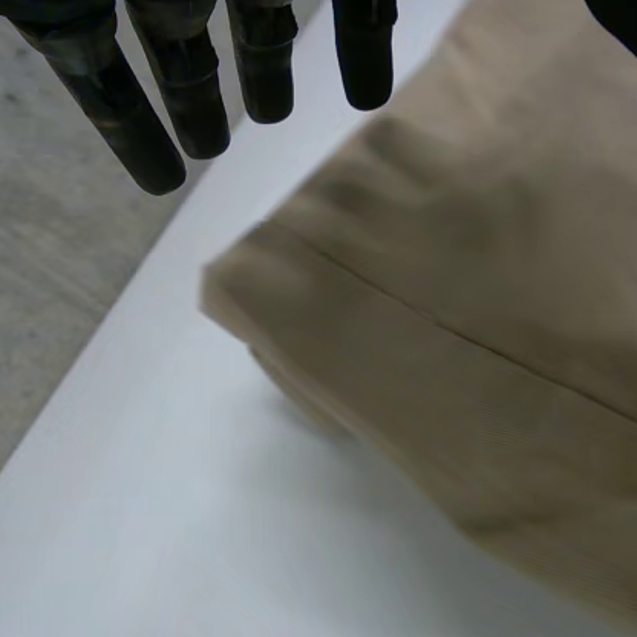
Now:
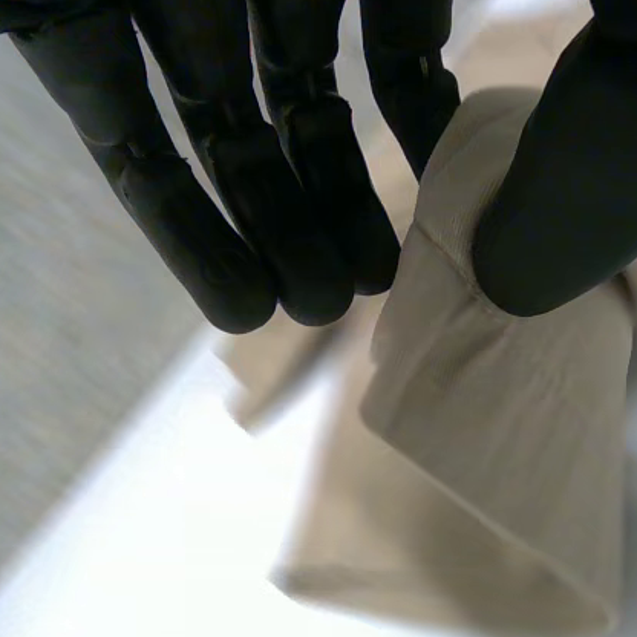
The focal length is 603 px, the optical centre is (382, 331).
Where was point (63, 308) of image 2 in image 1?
out of view
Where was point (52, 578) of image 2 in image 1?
out of view
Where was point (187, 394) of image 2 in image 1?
out of view
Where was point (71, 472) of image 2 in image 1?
out of view
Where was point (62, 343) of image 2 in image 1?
out of view
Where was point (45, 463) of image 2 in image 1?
out of view
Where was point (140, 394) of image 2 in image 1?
out of view
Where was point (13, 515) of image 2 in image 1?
out of view
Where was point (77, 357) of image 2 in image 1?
out of view
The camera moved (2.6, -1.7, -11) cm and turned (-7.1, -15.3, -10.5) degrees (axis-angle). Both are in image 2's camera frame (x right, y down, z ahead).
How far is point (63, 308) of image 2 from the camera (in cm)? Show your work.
Match in image 1: out of view, so can't triangulate
Depth ≈ 56.1 cm
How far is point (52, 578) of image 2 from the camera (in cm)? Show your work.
Match in image 1: out of view, so can't triangulate
Depth ≈ 49.8 cm
